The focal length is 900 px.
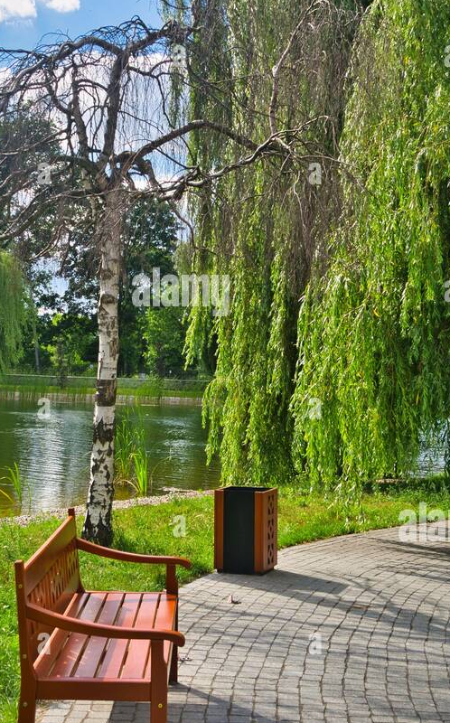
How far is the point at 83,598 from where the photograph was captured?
5.46m

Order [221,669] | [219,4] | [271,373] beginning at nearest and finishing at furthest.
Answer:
[221,669], [219,4], [271,373]

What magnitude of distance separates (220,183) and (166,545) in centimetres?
394

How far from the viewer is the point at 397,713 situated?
499 cm

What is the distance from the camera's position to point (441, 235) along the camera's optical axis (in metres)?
8.68

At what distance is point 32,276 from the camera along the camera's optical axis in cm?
886

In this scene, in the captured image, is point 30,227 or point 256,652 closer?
point 256,652

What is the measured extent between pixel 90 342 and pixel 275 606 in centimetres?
4528

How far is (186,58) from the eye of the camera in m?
7.76

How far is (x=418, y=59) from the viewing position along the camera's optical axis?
9.15 metres

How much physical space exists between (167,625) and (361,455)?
14.3 ft

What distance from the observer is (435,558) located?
9299 mm

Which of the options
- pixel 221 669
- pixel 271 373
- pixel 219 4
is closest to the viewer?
pixel 221 669

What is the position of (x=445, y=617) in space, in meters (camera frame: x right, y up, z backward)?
(1.68, -1.96, -7.03)

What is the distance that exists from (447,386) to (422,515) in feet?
11.0

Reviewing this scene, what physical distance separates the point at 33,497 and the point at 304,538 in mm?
5723

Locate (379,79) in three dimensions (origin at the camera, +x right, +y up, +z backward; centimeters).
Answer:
(158, 290, -922)

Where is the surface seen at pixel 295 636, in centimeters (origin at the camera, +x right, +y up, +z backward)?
(48, -192, -636)

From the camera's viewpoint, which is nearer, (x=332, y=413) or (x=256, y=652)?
(x=256, y=652)

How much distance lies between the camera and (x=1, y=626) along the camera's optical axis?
6.24 m

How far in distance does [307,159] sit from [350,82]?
7.28 ft

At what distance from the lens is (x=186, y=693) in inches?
205
